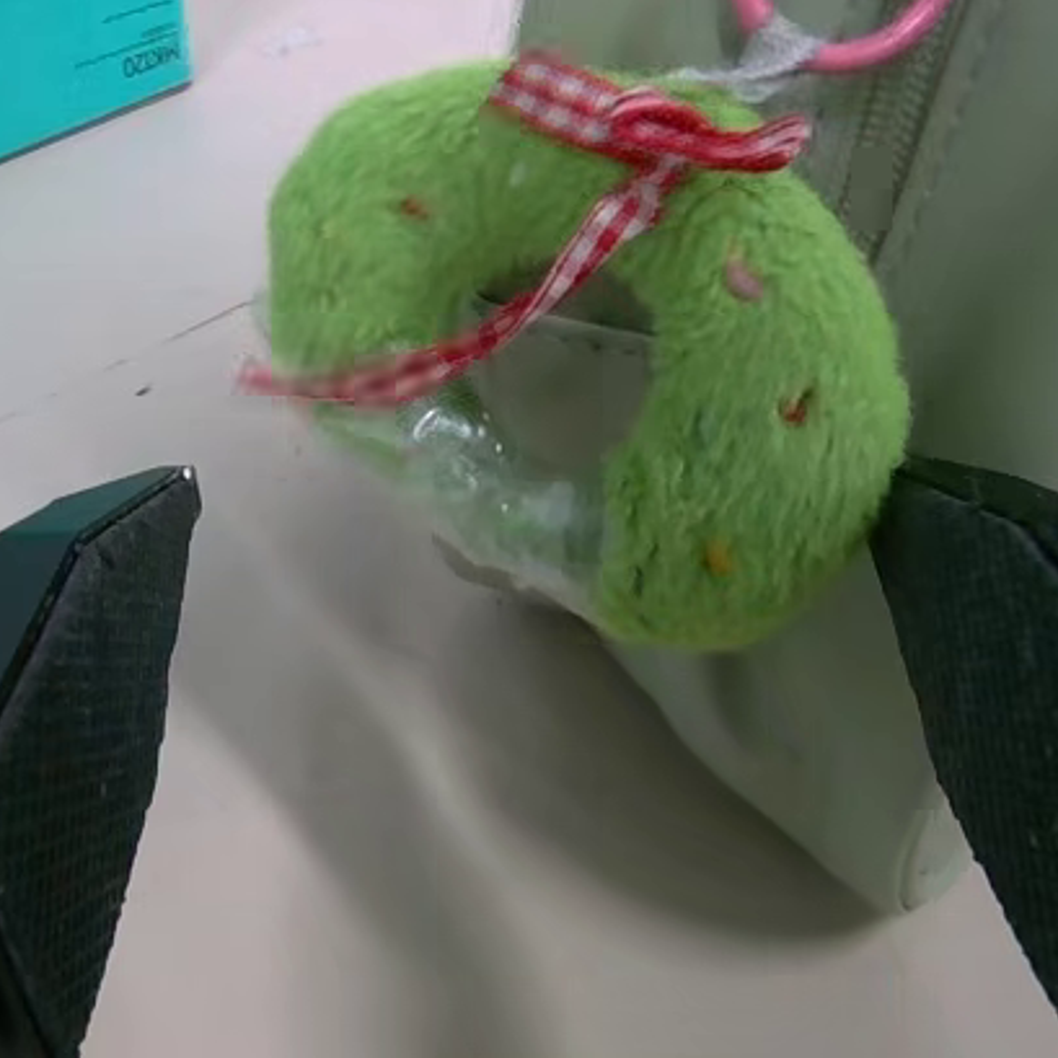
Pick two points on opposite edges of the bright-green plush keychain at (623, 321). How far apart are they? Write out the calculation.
Physical size ≈ 7.0 cm
Opposite edges: (330, 119), (881, 500)
Apparent size = √((881 - 330)² + (500 - 119)²) = 670 px
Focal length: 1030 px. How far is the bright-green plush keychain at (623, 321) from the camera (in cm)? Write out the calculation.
Distance from the camera = focal length · physical size / apparent size = 1030 · 7.0 / 670 = 10.8 cm
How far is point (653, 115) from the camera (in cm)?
9.5
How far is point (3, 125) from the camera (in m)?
0.313
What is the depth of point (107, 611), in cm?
7.8
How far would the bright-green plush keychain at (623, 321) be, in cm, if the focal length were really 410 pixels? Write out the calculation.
Distance from the camera = focal length · physical size / apparent size = 410 · 7.0 / 670 = 4.3 cm
